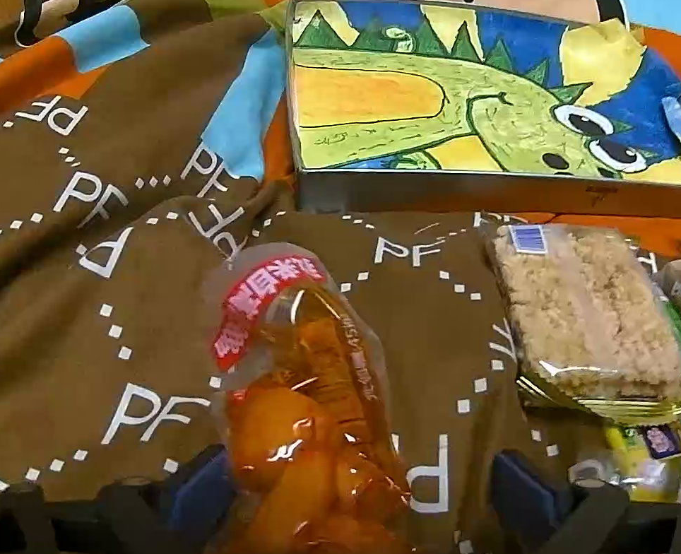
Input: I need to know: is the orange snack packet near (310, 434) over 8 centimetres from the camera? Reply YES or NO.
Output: YES
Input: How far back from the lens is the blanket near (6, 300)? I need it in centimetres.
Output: around 16.9 centimetres
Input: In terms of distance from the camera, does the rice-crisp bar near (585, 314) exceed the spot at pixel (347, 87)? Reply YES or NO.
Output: NO
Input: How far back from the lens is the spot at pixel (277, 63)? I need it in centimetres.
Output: around 36.6 centimetres
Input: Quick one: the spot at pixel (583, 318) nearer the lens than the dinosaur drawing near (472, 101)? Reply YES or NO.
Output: YES
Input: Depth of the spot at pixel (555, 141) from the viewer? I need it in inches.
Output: around 14.2 inches
